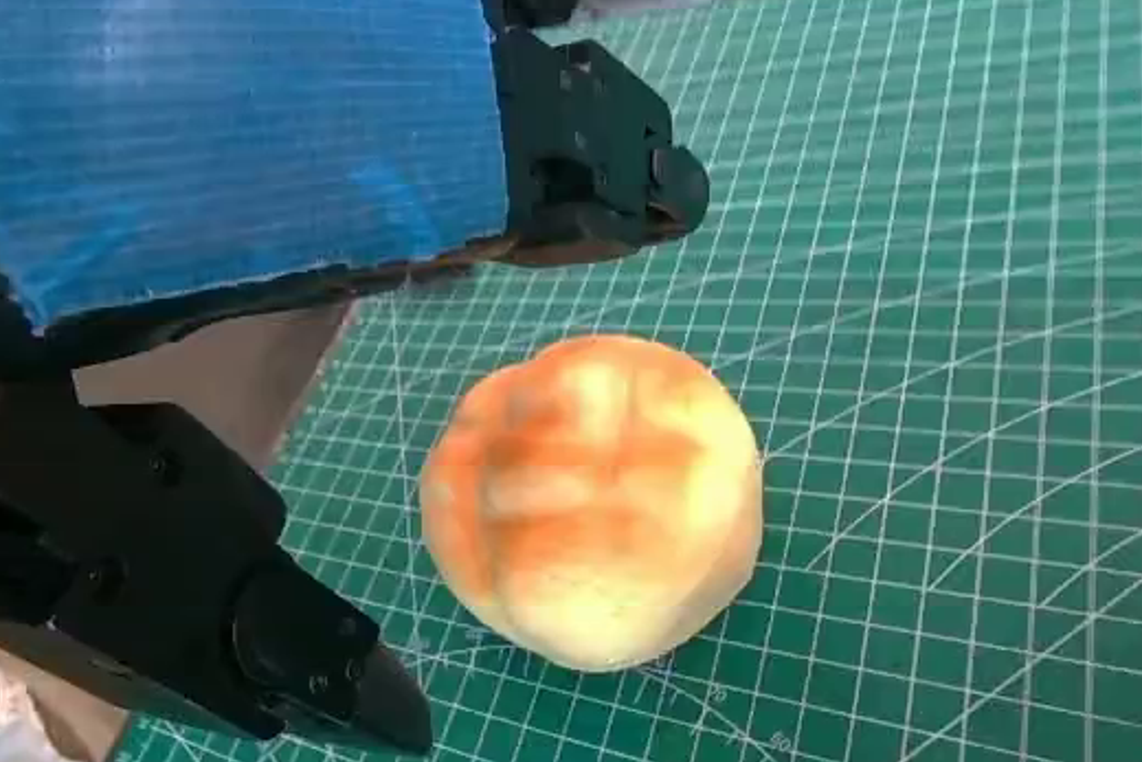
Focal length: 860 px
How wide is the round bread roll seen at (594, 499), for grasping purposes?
74 mm
